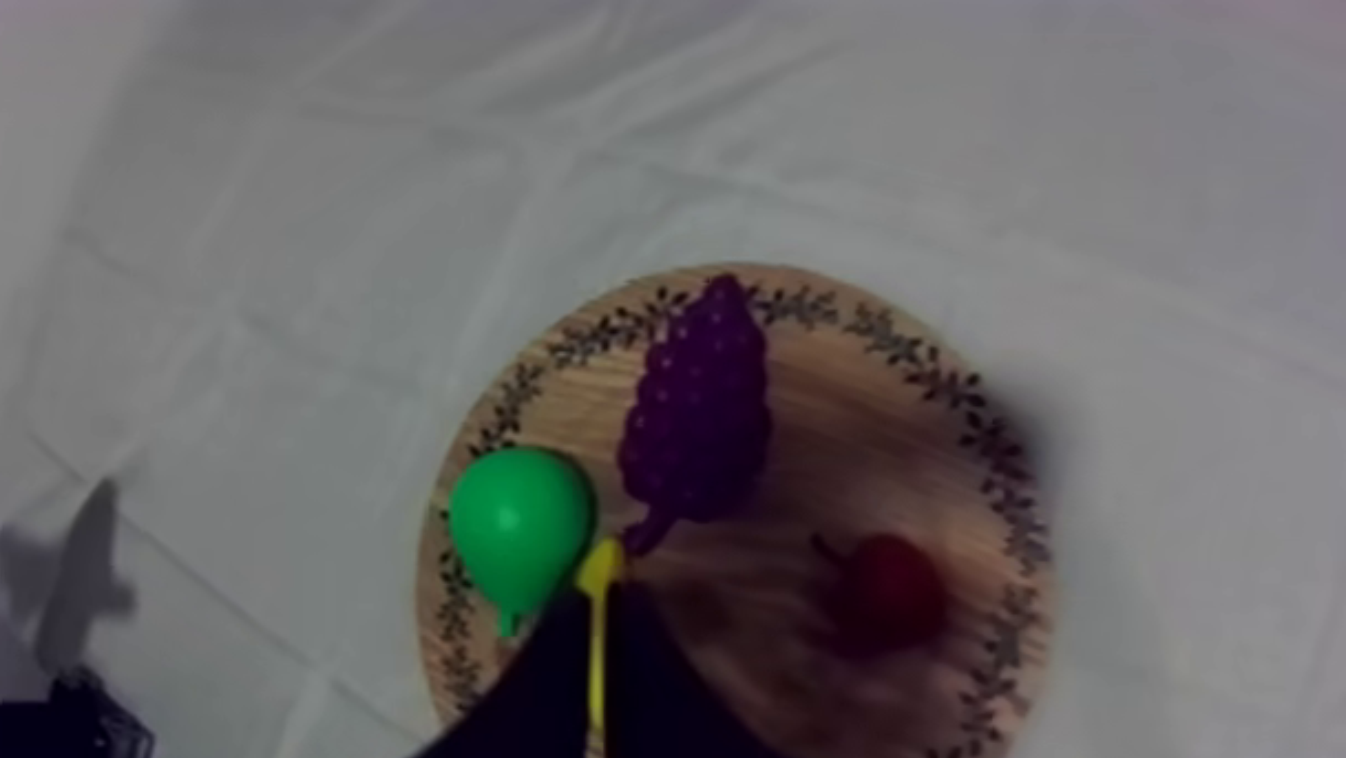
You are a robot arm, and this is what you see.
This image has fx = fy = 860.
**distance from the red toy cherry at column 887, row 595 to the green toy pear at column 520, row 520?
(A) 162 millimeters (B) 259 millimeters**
(A)

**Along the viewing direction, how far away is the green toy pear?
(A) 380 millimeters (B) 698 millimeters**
(A)

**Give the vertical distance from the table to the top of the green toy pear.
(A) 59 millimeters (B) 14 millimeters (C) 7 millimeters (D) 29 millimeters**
(A)

